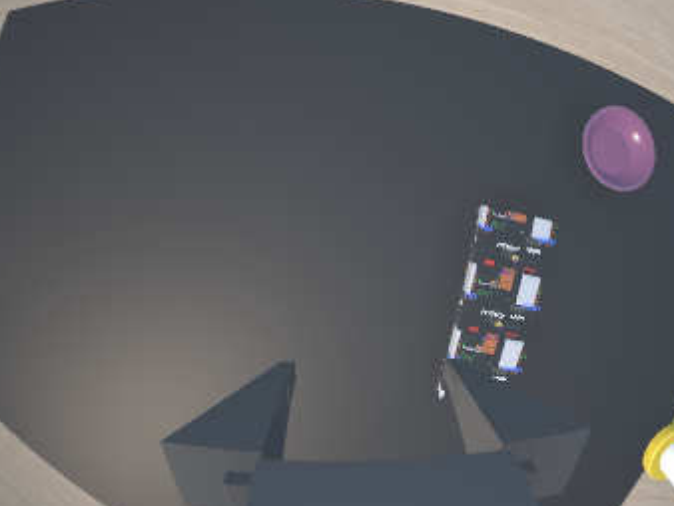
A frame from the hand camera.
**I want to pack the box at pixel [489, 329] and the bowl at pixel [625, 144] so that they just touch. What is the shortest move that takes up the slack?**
approximately 67 millimeters

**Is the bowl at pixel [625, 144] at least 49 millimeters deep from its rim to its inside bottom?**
nope

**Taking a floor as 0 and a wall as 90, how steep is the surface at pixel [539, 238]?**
approximately 0 degrees

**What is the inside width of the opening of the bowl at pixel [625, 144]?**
approximately 86 millimeters

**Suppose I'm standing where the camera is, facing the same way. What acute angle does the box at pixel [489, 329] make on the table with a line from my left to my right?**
approximately 80 degrees

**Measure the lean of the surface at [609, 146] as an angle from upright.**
approximately 90 degrees

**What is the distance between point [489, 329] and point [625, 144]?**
approximately 261 millimeters

